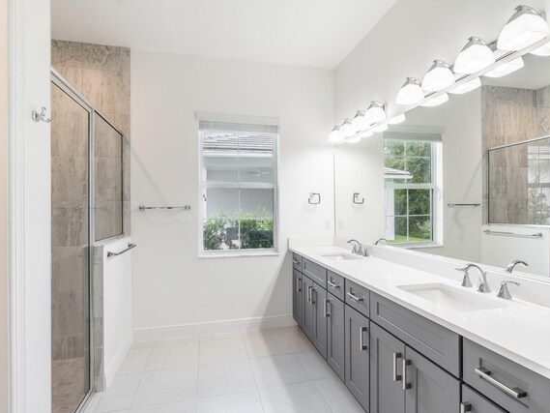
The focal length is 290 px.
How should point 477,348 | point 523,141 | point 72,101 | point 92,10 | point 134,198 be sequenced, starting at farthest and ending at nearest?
point 134,198
point 92,10
point 72,101
point 523,141
point 477,348

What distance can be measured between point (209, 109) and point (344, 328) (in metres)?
2.36

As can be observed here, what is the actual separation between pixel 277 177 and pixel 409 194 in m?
1.37

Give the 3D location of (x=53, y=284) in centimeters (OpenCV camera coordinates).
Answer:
(-131, 46, 171)

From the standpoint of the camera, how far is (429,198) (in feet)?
6.75

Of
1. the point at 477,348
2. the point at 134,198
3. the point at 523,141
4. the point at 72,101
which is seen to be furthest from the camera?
the point at 134,198

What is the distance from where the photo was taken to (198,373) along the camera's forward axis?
7.47ft

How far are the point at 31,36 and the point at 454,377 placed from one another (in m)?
2.13

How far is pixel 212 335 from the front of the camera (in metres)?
2.95

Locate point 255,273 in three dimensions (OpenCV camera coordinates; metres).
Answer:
(-0.21, 0.71, 3.10)

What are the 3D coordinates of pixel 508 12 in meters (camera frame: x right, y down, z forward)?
(1.14, -0.95, 1.46)

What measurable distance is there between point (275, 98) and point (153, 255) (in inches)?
81.3

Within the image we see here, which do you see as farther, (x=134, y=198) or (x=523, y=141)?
(x=134, y=198)

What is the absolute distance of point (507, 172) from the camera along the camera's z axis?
1.51 metres

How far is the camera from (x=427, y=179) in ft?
6.79

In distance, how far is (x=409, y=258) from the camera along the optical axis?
2.17 m

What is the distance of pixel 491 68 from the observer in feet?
5.06

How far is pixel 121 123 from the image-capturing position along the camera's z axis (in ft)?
9.09

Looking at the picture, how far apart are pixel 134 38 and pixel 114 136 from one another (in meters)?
0.93

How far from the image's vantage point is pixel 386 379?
154cm

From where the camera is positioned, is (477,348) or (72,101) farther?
(72,101)

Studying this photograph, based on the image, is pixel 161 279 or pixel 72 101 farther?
pixel 161 279

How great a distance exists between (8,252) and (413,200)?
2.33m
